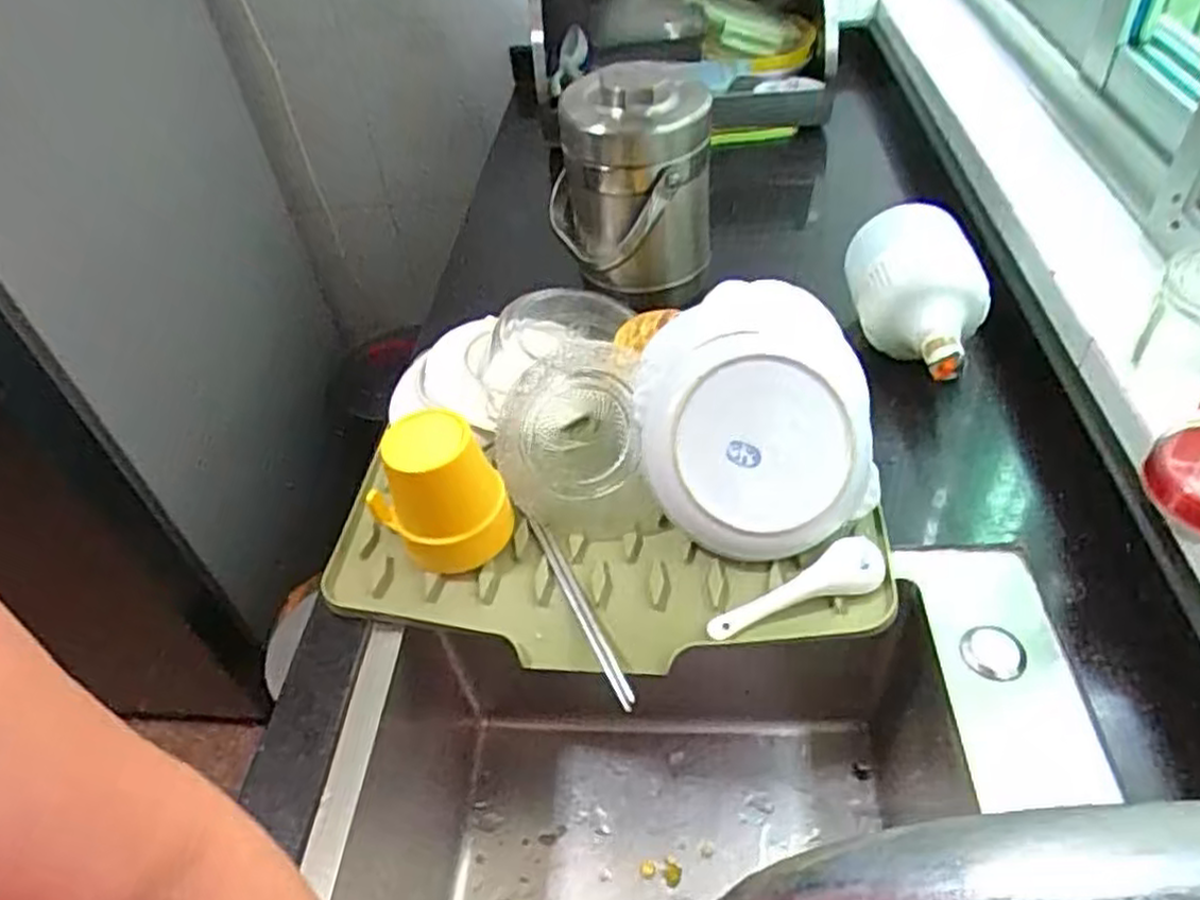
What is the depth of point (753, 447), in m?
0.525
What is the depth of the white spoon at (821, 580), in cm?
52.6
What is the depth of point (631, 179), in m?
0.663
